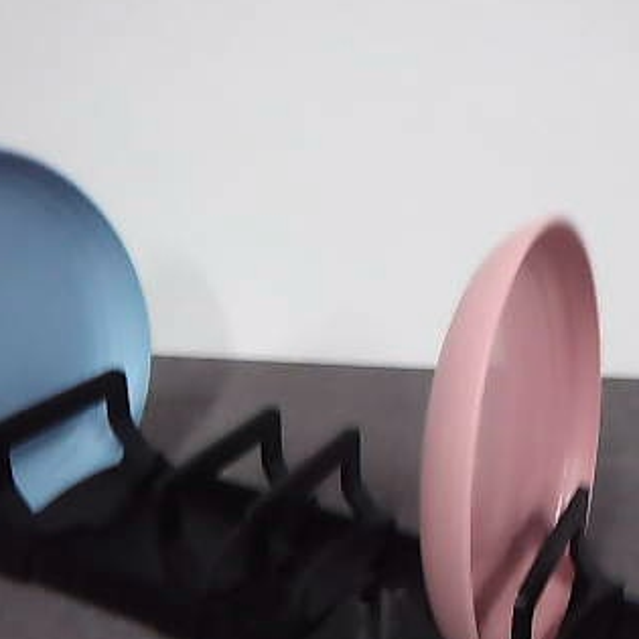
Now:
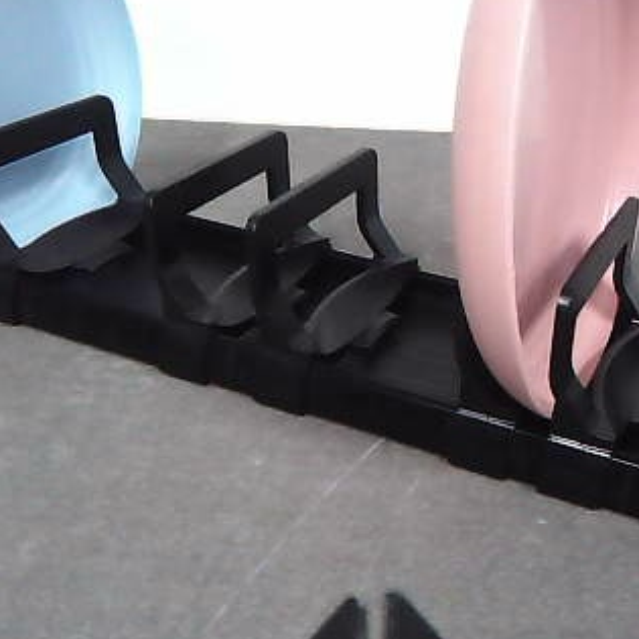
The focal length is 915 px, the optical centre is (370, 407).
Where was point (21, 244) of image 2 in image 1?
[36, 509]
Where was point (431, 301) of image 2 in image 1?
[408, 557]
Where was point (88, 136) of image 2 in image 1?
[101, 401]
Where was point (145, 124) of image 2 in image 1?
[152, 363]
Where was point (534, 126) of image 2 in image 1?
[493, 429]
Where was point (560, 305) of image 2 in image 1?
[517, 602]
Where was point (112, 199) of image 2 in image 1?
[118, 455]
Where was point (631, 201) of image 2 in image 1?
[581, 492]
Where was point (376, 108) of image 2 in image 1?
[360, 347]
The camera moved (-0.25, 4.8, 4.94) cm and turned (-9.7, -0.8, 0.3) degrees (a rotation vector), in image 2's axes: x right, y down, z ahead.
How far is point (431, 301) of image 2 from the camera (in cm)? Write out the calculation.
In image 1: (408, 557)
Lens distortion: small
Without the rotation = (408, 557) rotated by (9.7, 0.8, -0.3) degrees = (421, 401)
Disparity in y = 401 − 301 = 100 px
Pixels from centre = 401 − 407 = -6 px
Depth = (focal length × move down − pixels from centre × move ahead) ÷ disparity = (915 × 4.8 − (-6) × 4.94) ÷ 100 = (4392 − (-29.64)) ÷ 100 = 4421.64 ÷ 100 = 44.2 cm
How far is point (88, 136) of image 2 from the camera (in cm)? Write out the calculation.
In image 1: (101, 401)
Lens distortion: small
Without the rotation = (101, 401) rotated by (9.7, 0.8, -0.3) degrees = (110, 246)
Disparity in y = 246 − 136 = 110 px
Pixels from centre = 246 − 407 = -161 px
Depth = (focal length × move down − pixels from centre × move ahead) ÷ disparity = (915 × 4.8 − (-161) × 4.94) ÷ 110 = (4392 − (-795.34)) ÷ 110 = 5187.34 ÷ 110 = 47.2 cm
